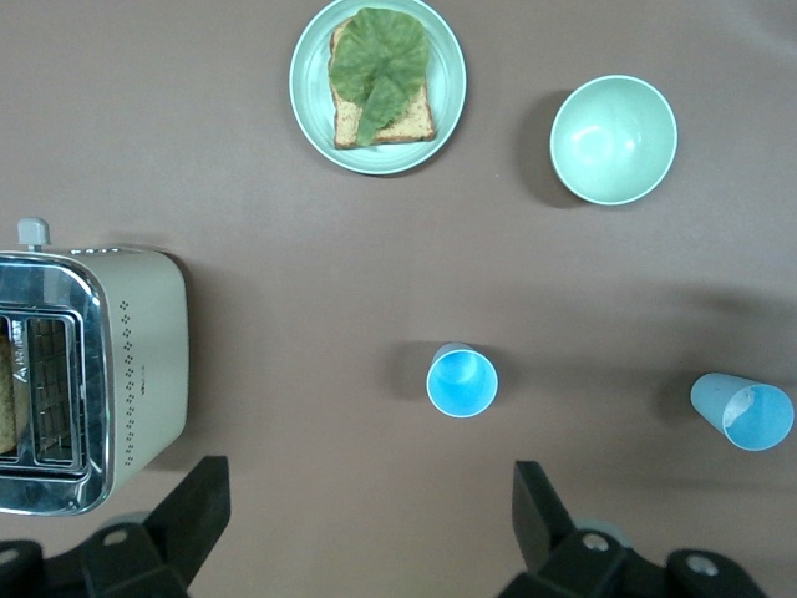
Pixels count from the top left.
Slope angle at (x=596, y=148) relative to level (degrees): 1
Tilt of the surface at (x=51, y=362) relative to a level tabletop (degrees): 64
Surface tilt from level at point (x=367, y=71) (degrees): 6
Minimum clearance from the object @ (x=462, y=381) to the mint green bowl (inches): 8.2
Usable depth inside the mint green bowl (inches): 1.6
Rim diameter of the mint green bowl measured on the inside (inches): 4.7
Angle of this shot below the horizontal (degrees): 82
